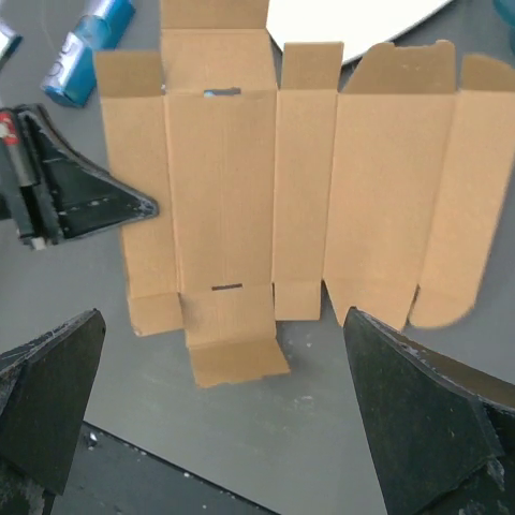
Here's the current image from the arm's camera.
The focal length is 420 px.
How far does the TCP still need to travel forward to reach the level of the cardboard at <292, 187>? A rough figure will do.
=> 21 centimeters
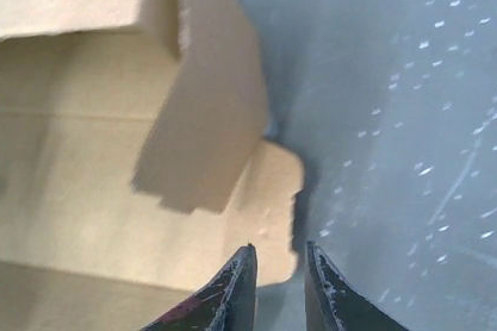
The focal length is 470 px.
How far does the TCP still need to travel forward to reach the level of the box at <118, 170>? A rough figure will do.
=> 10 centimeters
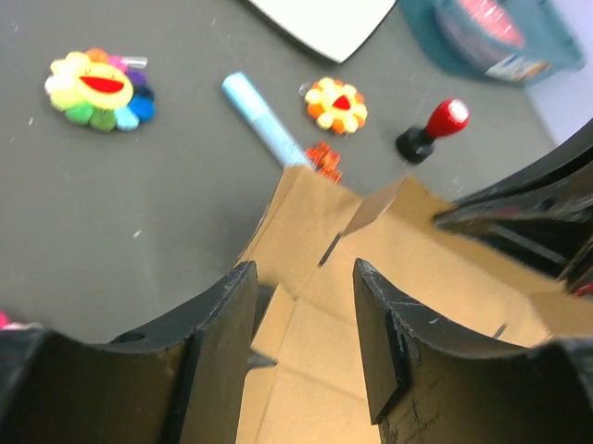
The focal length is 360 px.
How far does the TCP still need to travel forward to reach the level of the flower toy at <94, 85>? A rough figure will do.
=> 16 centimeters
